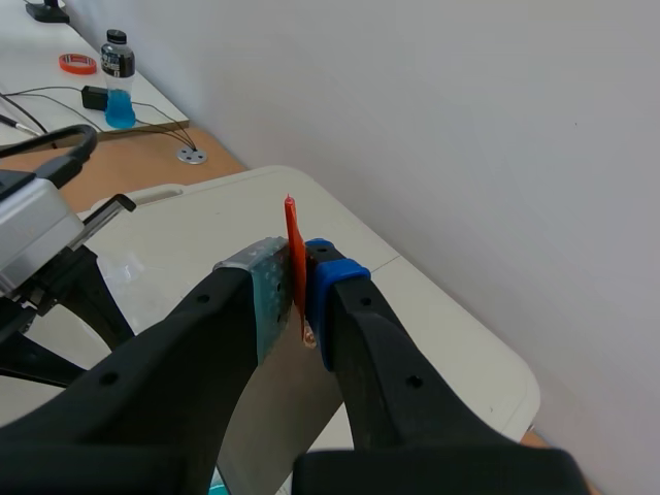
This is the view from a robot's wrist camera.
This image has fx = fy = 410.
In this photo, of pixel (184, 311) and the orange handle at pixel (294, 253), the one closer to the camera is pixel (184, 311).
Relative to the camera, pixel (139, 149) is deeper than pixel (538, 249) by 35 centimetres.
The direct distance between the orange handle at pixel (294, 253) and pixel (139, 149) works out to 100 centimetres.
